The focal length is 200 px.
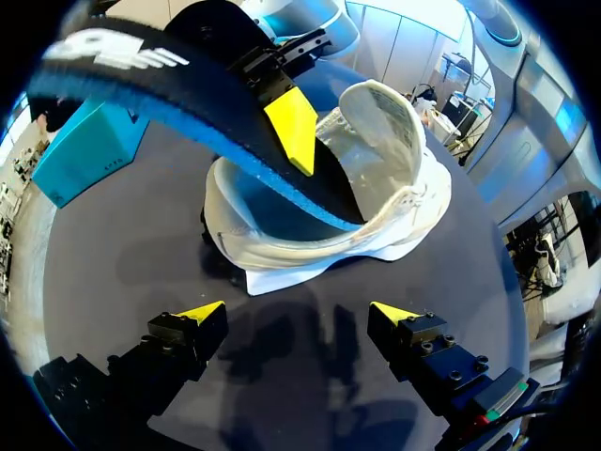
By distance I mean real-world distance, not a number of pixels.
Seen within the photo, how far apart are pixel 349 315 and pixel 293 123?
0.172m

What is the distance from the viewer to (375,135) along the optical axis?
4.95 inches

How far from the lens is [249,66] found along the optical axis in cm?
9.7

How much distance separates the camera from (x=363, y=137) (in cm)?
13.5

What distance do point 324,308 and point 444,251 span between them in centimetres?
18.2

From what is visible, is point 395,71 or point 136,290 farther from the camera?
point 395,71

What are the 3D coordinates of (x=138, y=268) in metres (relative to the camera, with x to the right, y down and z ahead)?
(-0.195, 0.046, 0.180)

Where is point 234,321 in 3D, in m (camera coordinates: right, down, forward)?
(-0.062, 0.088, 0.168)

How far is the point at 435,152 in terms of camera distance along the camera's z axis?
0.315 m

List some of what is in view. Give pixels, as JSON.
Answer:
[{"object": "insole", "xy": [177, 99]}]

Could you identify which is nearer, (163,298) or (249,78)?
(249,78)

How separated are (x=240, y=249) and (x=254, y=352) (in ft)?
0.362

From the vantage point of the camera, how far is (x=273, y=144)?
7.4 centimetres

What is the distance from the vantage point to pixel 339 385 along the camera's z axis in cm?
14.4

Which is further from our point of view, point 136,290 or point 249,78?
point 136,290

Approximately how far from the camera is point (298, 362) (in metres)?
0.155

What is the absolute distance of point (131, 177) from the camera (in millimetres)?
244

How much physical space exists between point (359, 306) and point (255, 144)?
0.581 ft
